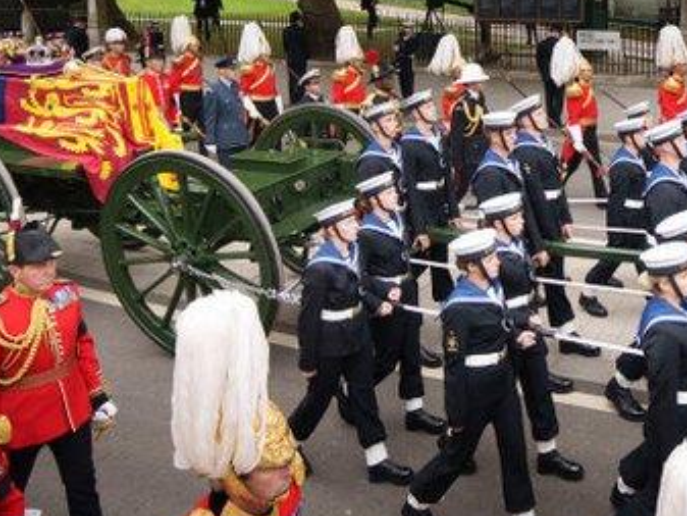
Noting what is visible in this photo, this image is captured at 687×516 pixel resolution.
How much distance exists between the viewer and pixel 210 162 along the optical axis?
844cm

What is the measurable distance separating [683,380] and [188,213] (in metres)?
4.41

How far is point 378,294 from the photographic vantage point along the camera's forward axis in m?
7.08

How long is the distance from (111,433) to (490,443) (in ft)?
8.18

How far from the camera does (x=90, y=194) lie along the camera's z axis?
390 inches

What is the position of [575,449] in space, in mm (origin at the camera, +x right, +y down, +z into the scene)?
(1448, 1194, 7233)

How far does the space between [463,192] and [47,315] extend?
20.6 feet

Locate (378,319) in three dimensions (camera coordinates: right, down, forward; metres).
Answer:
(0.23, 0.38, 7.44)

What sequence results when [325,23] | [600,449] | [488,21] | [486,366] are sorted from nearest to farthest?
[486,366] → [600,449] → [488,21] → [325,23]

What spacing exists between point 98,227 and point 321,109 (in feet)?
8.73

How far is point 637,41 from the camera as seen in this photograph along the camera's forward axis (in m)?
23.2

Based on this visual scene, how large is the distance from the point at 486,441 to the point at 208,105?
22.3 ft

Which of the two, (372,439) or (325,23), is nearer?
(372,439)

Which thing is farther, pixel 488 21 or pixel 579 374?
pixel 488 21

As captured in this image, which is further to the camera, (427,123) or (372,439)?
(427,123)

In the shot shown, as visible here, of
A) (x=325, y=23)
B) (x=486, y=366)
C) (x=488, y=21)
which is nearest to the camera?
(x=486, y=366)

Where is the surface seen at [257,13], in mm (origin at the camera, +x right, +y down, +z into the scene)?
(-2756, -8098, 39192)

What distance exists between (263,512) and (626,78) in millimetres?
19289

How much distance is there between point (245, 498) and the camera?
11.9ft

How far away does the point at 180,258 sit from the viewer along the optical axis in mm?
8766

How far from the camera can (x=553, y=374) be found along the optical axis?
835 cm

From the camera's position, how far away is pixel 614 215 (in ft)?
29.6

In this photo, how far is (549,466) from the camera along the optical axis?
691 cm
